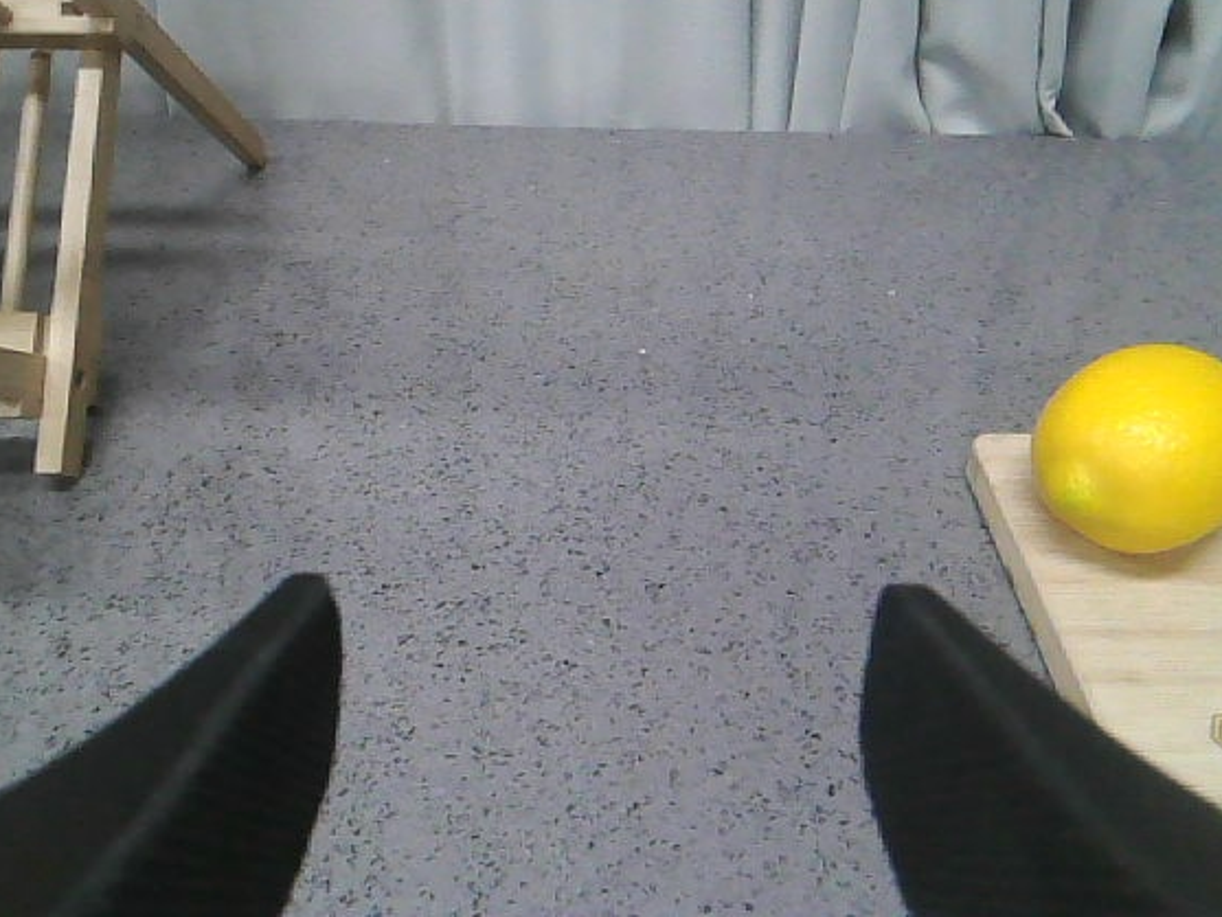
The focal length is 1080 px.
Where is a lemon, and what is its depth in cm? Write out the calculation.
Position in the image: (1148, 450)
Opposite edges: (1118, 352), (1182, 544)
Size in pixels = sqrt((1182 - 1118)^2 + (544 - 352)^2) = 202 px
Real size ≈ 6.4 cm
Depth = focal length * real size / size in pixels = 1080 * 6.4 / 202 = 34.2 cm
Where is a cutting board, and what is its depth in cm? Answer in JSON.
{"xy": [1183, 648], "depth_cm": 34.3}
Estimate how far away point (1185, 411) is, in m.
0.345
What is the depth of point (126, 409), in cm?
45.9
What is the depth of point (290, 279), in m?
0.544
